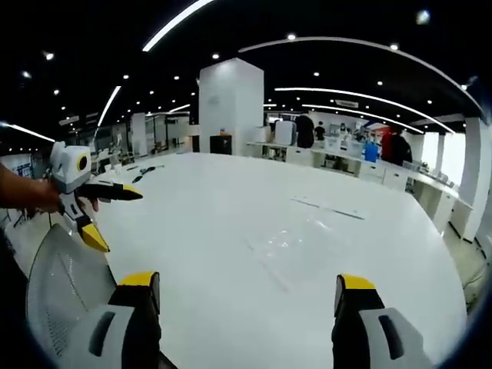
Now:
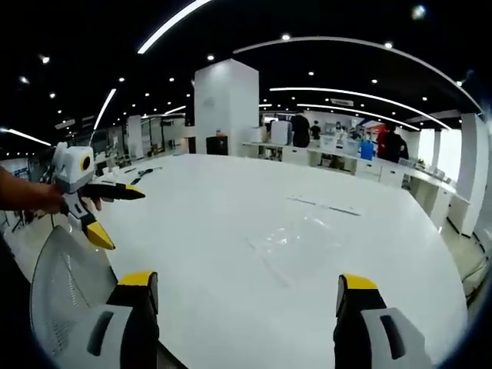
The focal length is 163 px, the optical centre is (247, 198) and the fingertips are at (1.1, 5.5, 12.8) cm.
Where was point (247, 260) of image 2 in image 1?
[246, 263]
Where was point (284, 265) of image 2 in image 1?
[284, 269]
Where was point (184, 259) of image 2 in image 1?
[184, 260]
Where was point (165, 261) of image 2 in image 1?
[164, 262]
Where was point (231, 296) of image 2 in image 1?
[230, 299]
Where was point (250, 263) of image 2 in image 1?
[250, 266]
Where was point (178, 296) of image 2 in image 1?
[177, 297]
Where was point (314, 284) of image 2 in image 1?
[314, 289]
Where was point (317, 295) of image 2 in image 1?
[317, 300]
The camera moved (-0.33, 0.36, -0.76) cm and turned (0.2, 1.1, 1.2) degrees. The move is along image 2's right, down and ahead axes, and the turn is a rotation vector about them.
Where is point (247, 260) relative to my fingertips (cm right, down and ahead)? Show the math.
Same point in image 1: (246, 263)
Lens distortion: small
With the camera's turn undone = (246, 263) rotated by (-0.2, -1.1, -1.2) degrees = (244, 264)
Parallax in y = 264 − 260 = 4 px, too small to triangulate
Estimated depth ≈ 31.2 cm
Right of the camera ≈ 0.0 cm
Down from the camera ≈ 12.7 cm
From the fingertips = (right, down, depth) − fingertips = (0.0, 12.7, 31.2) − (1.1, 5.5, 12.8) = (-1.1, 7.2, 18.4) cm
Between the fingers? no
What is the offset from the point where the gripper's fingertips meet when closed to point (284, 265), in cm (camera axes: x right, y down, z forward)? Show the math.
Same point in image 1: (284, 269)
Lens distortion: small
With the camera's turn undone = (284, 269) rotated by (-0.2, -1.1, -1.2) degrees = (282, 269)
Parallax in y = 269 − 265 = 4 px, too small to triangulate
Estimated depth ≈ 29.7 cm
Right of the camera ≈ 7.3 cm
Down from the camera ≈ 13.3 cm
From the fingertips = (right, down, depth) − fingertips = (7.3, 13.3, 29.7) − (1.1, 5.5, 12.8) = (6.2, 7.8, 16.9) cm
Between the fingers? no
